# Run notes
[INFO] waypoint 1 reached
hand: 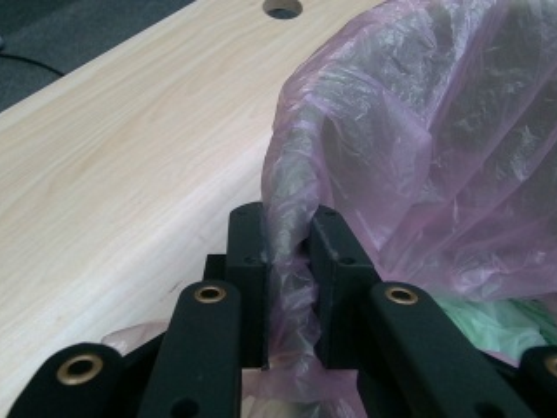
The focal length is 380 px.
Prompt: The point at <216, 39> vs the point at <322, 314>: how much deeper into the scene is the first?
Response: 34.7 centimetres

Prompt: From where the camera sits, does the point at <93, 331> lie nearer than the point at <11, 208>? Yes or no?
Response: yes

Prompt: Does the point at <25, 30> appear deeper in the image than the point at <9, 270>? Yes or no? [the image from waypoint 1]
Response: yes

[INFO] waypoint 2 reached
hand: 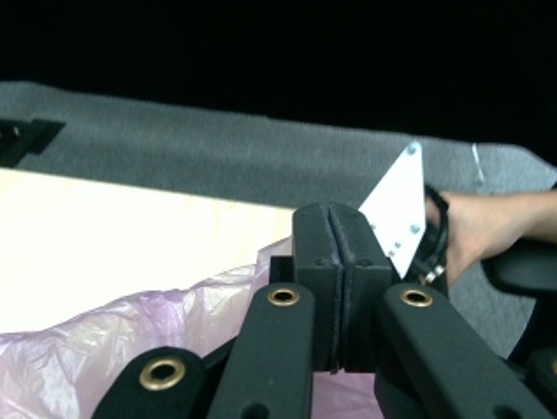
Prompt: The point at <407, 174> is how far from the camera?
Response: 25.4 centimetres

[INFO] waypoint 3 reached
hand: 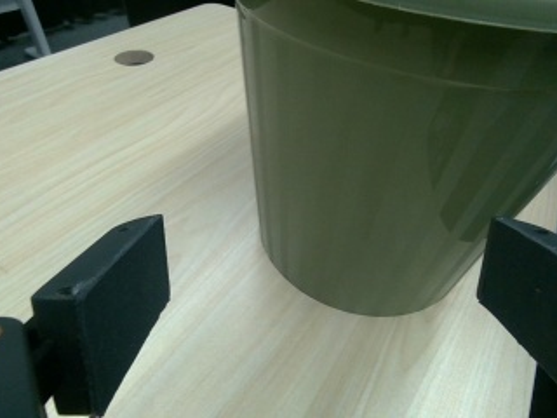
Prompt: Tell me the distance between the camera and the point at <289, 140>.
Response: 16.6 centimetres

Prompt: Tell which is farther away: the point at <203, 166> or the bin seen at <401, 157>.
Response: the point at <203, 166>

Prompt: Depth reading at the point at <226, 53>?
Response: 52.7 centimetres

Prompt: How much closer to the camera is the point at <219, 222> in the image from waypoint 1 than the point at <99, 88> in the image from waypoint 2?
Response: 107.9 centimetres

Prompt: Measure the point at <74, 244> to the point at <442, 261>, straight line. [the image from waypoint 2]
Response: 36.6 centimetres

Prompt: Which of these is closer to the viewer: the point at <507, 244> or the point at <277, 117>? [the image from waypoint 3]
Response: the point at <507, 244>

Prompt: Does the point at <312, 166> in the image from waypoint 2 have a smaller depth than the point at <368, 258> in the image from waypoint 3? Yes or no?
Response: no

